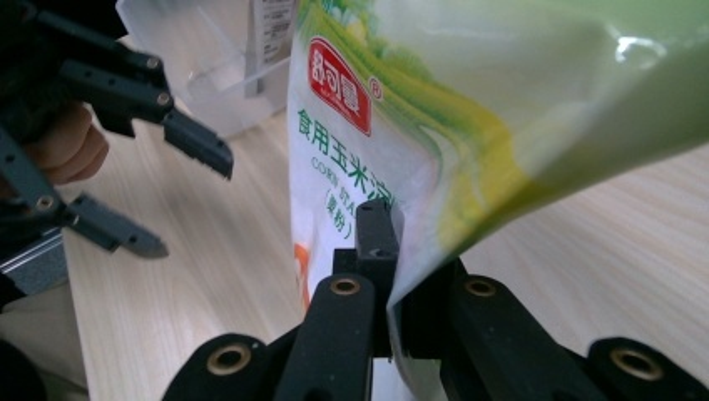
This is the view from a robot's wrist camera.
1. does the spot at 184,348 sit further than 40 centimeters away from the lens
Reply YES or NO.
NO
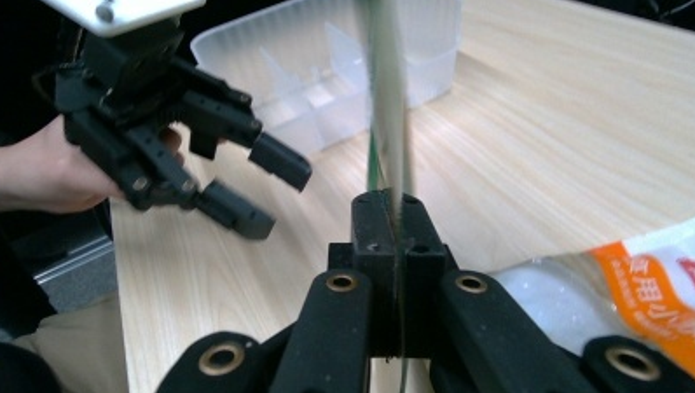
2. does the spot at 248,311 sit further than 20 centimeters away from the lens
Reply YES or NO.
YES
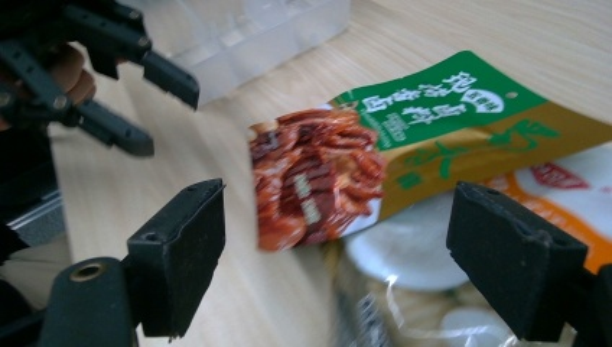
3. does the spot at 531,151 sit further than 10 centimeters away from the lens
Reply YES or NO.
YES
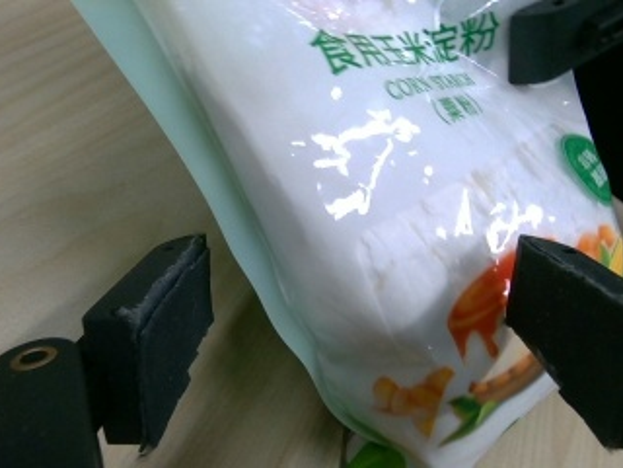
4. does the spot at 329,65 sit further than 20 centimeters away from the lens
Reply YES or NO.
NO
